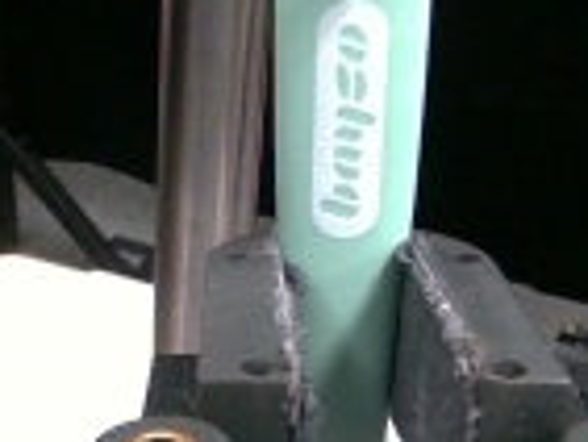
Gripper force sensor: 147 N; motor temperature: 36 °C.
Input: Does the gap between the lens and the mint-green utensil handle seen at (348, 168) exceed 7 centimeters?
Output: yes
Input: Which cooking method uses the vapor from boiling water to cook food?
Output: Steaming
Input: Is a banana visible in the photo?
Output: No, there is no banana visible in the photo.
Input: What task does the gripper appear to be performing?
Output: Gripping a mint-green handle
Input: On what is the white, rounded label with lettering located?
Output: On the green handle
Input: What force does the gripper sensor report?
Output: The gripper force sensor reports 147 N.
